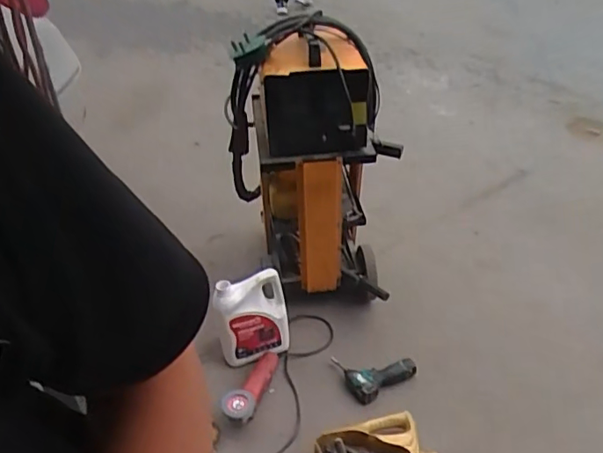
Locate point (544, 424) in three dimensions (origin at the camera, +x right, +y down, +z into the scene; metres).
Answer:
(0.692, 0.563, 1.518)

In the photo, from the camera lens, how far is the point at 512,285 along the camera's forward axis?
1.992m

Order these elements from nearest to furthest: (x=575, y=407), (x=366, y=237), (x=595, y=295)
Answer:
(x=575, y=407), (x=595, y=295), (x=366, y=237)

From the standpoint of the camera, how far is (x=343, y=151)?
1.561 meters

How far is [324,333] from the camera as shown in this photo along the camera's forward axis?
179.5cm

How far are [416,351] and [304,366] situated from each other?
0.375 metres

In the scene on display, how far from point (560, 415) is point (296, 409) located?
76.7 cm

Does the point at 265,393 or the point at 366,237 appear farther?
the point at 366,237

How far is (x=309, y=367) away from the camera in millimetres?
1696

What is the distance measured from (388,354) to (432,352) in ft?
0.490

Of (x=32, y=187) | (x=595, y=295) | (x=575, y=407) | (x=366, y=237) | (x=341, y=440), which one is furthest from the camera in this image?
(x=366, y=237)

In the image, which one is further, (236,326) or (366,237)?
(366,237)

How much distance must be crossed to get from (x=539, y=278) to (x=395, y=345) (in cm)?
61.9

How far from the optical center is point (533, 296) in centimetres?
194.2

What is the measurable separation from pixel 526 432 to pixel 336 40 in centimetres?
121.7

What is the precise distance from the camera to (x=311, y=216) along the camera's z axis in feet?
5.691

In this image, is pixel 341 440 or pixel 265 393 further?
pixel 265 393

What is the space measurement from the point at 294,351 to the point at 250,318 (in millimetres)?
204

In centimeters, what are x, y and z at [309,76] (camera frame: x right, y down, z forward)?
(2.2, -37.4, 139.6)

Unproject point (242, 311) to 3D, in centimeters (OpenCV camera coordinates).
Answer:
(-16.9, 24.5, 159.1)

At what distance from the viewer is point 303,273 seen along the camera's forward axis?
6.146ft

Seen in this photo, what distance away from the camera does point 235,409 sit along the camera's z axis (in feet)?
4.740

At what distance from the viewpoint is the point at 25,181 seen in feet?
0.755
